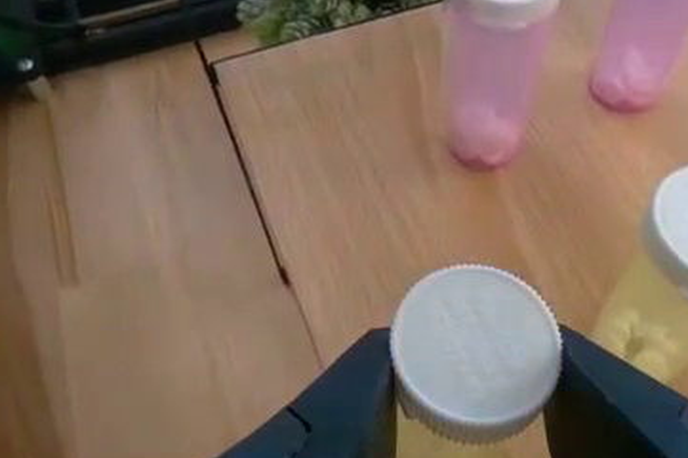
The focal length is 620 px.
A grasp on the white cap at (x=473, y=325) requires a jaw opening of about 26 millimetres.
From where the picture was taken, the white cap at (x=473, y=325) is about 95 millimetres away.
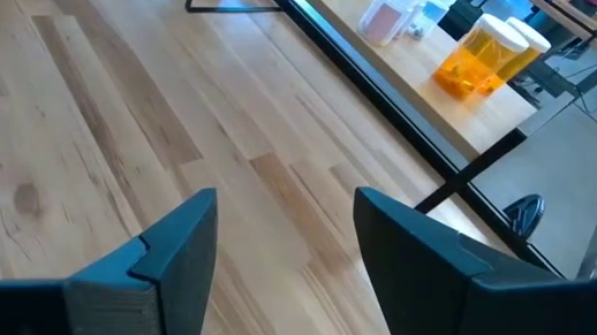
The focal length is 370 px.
A grasp on the bottle at (x=493, y=42) requires a jaw opening of about 42 millimetres.
From where the picture was taken, the bottle at (x=493, y=42) is about 322 millimetres away.
